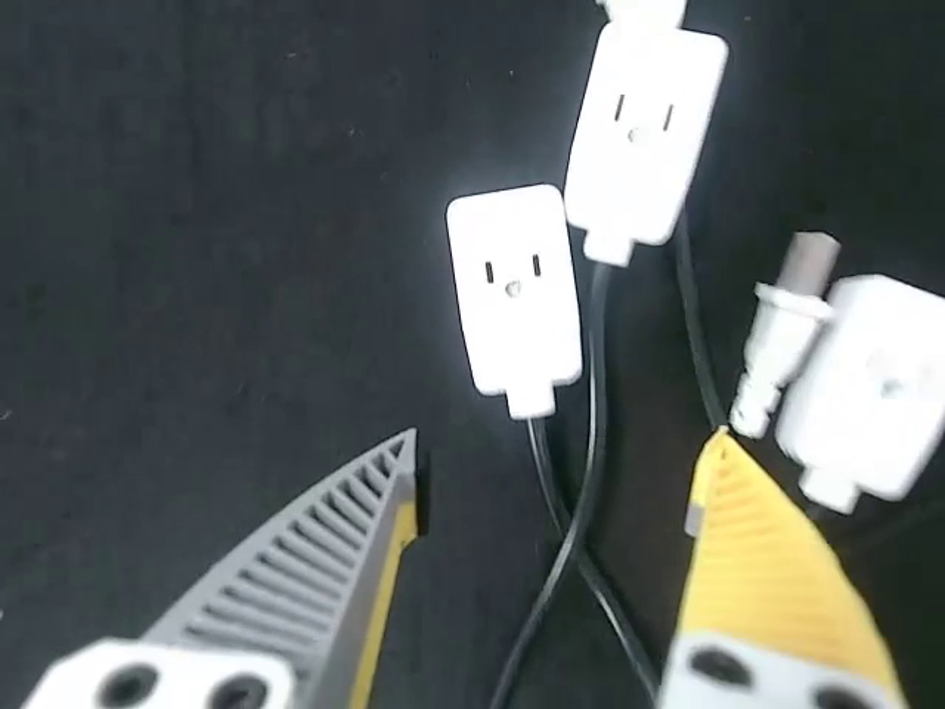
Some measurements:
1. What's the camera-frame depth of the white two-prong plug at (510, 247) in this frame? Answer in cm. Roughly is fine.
~17 cm.
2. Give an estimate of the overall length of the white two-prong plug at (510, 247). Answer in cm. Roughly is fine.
~6 cm.
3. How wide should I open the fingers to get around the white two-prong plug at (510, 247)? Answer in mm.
~30 mm.
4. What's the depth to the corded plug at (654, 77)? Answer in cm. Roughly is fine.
~16 cm.
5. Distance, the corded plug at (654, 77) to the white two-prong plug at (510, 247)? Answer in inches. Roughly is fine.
~2 in.
